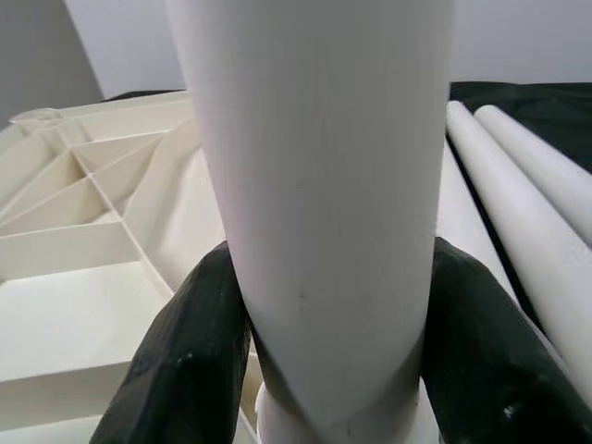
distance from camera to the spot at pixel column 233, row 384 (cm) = 6
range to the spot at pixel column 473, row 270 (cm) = 7
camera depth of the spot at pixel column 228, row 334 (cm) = 6
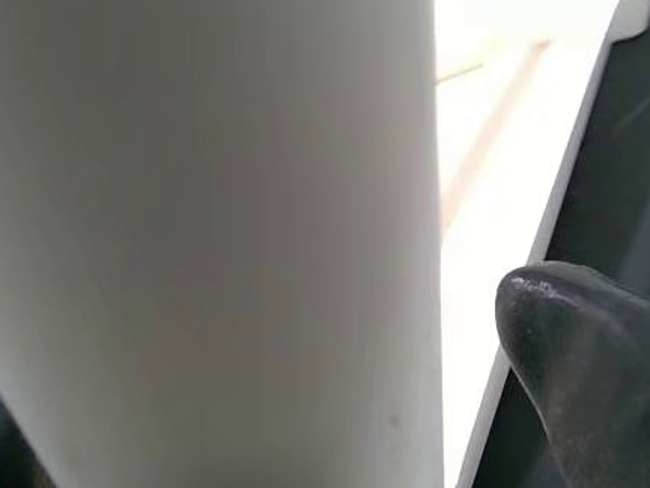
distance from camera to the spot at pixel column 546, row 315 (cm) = 8
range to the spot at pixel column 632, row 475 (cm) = 7
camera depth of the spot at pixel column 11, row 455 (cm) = 6
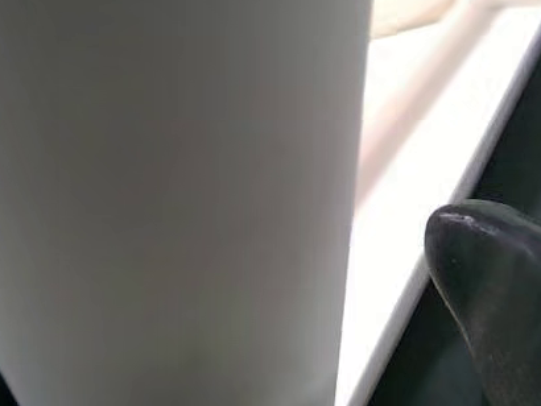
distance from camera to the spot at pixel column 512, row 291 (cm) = 8
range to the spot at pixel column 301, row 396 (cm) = 7
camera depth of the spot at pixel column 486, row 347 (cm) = 8
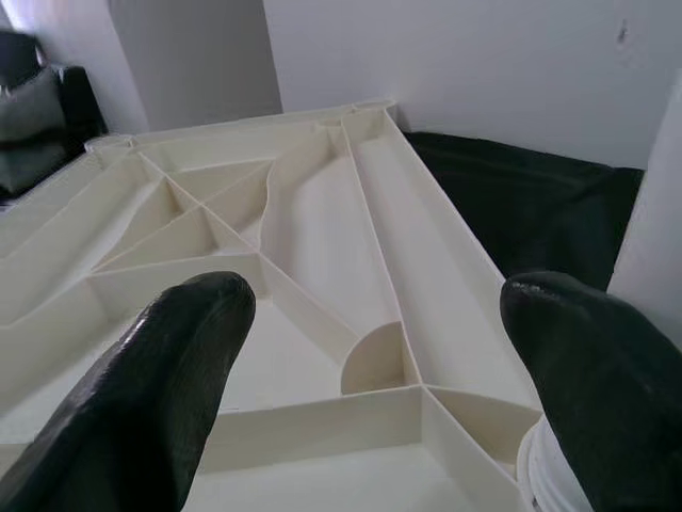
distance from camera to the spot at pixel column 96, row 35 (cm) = 83
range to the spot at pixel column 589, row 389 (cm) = 7
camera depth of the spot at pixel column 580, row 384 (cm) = 7
